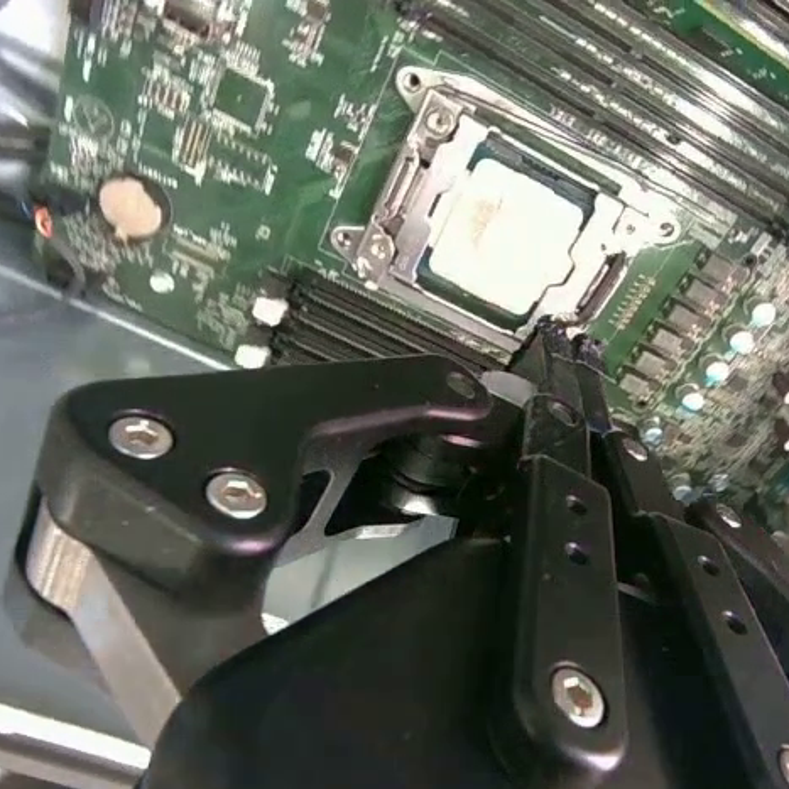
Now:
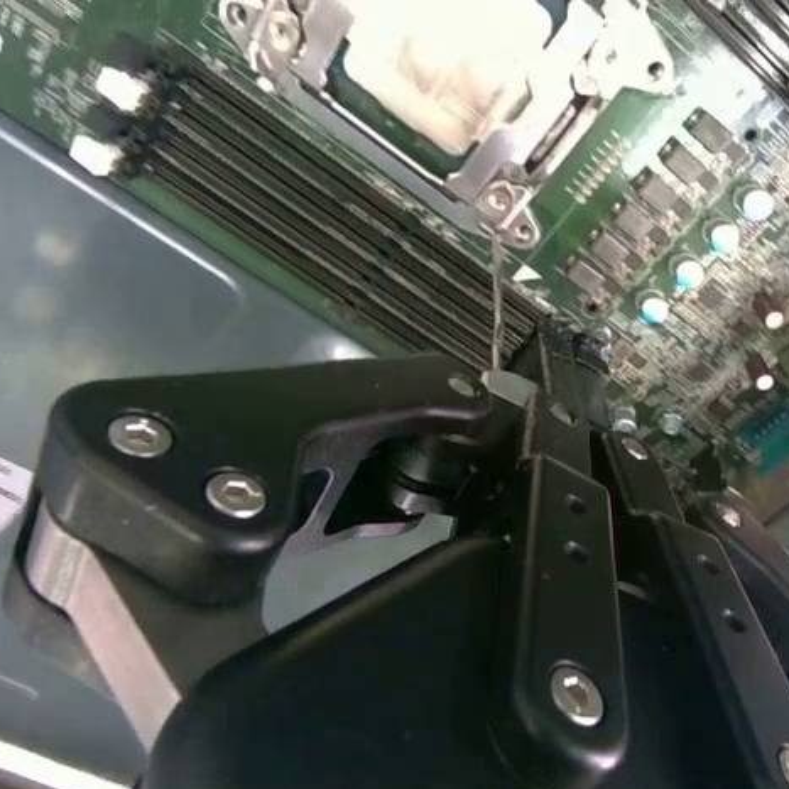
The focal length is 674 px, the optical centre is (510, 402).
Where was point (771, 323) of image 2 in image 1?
[788, 400]
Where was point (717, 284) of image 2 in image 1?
[740, 372]
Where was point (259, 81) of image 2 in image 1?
[365, 283]
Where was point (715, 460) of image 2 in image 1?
[761, 506]
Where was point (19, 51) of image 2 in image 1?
[186, 287]
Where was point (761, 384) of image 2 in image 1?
[788, 446]
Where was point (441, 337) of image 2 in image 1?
hidden
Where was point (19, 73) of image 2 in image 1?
[187, 302]
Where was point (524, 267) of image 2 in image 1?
hidden
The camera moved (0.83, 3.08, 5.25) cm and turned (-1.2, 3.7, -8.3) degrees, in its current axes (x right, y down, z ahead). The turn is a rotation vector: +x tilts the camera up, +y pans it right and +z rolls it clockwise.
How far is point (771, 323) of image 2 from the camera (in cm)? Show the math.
In image 1: (788, 400)
Lens distortion: small
With the camera's turn undone = (788, 400) rotated by (1.2, -3.7, 8.3) degrees = (737, 422)
Parallax in y = 422 - 323 = 99 px
Pixels from centre = 422 - 402 = 20 px
Depth = (focal length · move down - pixels from centre · move ahead) / parallax = (674 · 3.08 - 20 · 5.25) / 99 = (2075.92 - 105) / 99 = 1970.92 / 99 = 19.9 cm
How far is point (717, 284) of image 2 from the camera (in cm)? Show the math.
In image 1: (740, 372)
Lens distortion: small
With the camera's turn undone = (740, 372) rotated by (1.2, -3.7, 8.3) degrees = (696, 388)
Parallax in y = 388 - 284 = 104 px
Pixels from centre = 388 - 402 = -14 px
Depth = (focal length · move down - pixels from centre · move ahead) / parallax = (674 · 3.08 - (-14) · 5.25) / 104 = (2075.92 - (-73.5)) / 104 = 2149.42 / 104 = 20.7 cm
